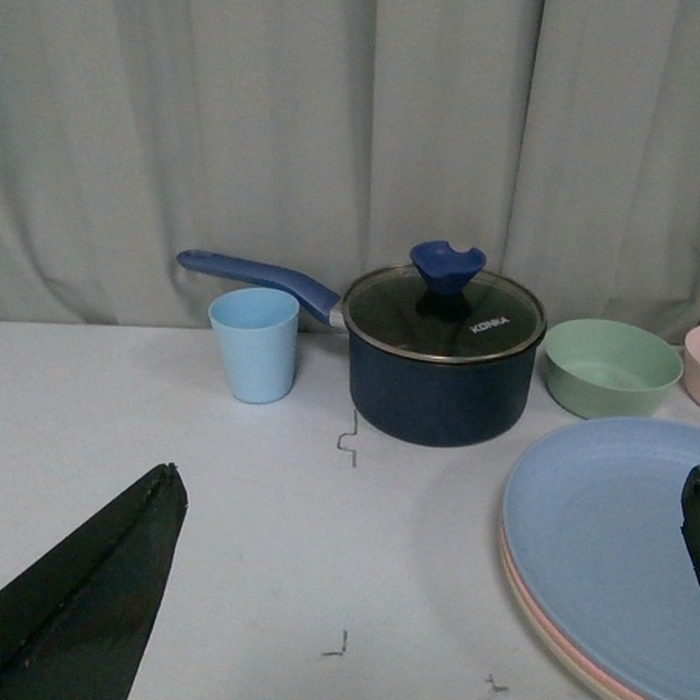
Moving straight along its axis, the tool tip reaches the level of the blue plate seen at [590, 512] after 9 in.
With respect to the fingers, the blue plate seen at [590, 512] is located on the right.
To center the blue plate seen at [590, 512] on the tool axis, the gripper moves 6 in right and 10 in down.
